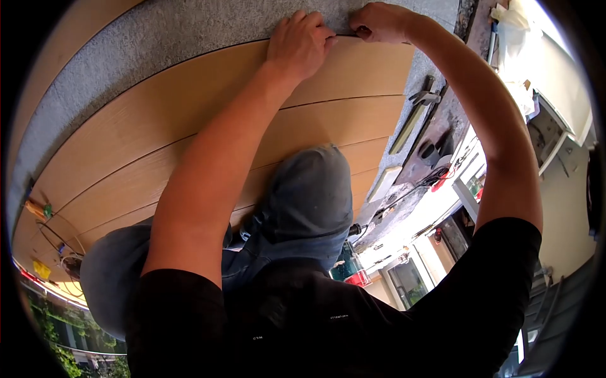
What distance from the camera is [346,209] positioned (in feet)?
1.473

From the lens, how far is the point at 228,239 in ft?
1.629

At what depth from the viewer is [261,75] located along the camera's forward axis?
223 millimetres

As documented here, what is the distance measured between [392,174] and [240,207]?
2.059ft

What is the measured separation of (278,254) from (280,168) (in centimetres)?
19.8

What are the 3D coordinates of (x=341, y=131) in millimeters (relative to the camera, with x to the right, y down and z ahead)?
(92, -151, 474)

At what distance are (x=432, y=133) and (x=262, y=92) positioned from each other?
873 millimetres

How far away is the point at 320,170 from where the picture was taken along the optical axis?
0.404 m

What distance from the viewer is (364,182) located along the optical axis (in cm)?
77.0

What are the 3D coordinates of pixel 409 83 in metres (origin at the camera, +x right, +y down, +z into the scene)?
(0.302, -0.313, 0.444)

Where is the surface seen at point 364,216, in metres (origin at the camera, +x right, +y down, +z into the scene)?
(0.360, 0.154, 1.142)

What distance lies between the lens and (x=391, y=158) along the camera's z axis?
2.388 ft

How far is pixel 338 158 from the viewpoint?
16.15 inches

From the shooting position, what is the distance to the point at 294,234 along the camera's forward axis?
43.2 cm

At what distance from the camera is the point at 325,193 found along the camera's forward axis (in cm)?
41.3
